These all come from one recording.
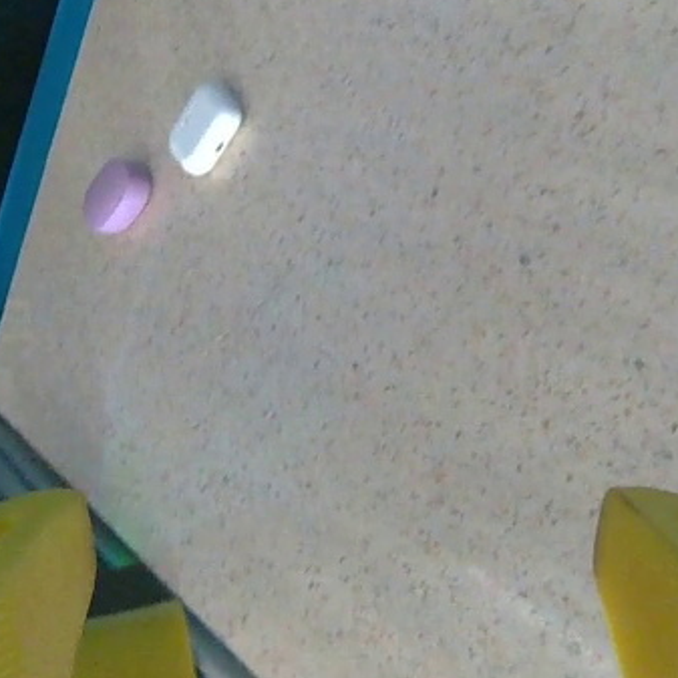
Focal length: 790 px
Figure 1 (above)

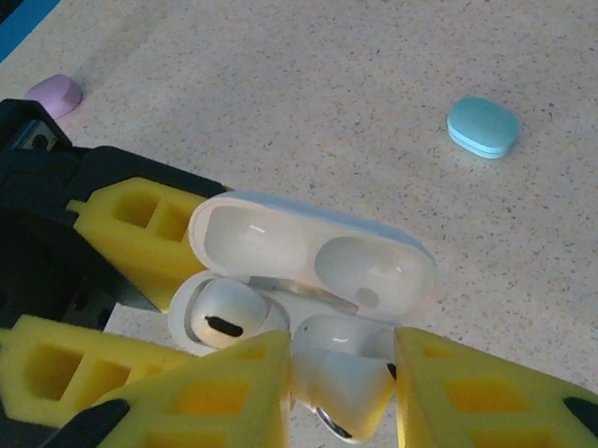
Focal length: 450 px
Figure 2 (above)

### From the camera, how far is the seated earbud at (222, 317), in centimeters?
9.9 centimetres

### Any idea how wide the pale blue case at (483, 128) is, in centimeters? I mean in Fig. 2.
5.9 centimetres

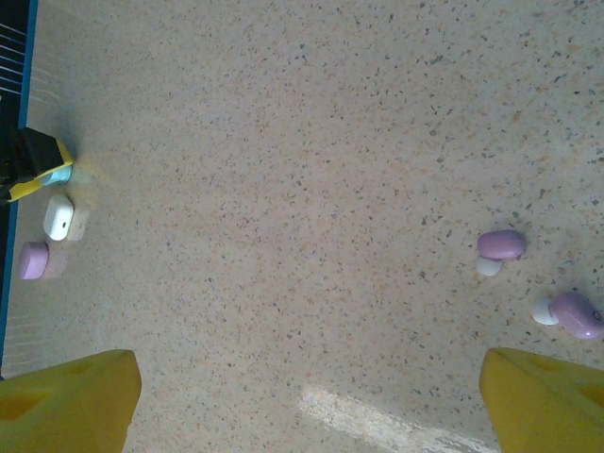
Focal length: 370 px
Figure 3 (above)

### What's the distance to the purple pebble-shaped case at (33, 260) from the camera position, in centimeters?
53.0 centimetres

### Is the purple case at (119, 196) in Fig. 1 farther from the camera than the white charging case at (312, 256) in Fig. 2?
yes

